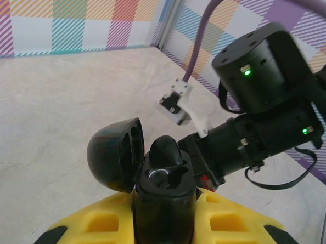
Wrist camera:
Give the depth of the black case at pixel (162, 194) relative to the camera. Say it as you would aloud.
six centimetres

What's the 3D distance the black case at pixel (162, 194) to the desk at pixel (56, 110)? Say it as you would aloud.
forty-one centimetres

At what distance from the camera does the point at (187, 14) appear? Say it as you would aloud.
seventy-eight centimetres

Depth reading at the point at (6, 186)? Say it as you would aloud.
twenty-nine centimetres

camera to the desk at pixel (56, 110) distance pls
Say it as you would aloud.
forty-two centimetres

